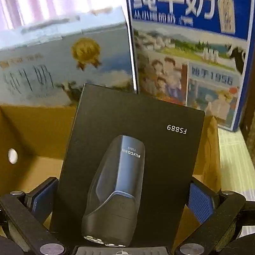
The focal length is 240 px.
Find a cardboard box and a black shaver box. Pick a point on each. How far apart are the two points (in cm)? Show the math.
Cardboard box: at (26, 139), depth ≈ 39.9 cm
Black shaver box: at (132, 158), depth ≈ 11.3 cm
Difference in the image plane ≈ 17.4 cm
Depth difference = 39.9 - 11.3 = 28.6 cm
Distance = √(difference in the image plane² + depth difference²) = √(17.4² + 28.6²) = 33.5 cm
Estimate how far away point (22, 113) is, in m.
0.353
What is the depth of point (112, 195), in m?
0.105
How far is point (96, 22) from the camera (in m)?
0.367
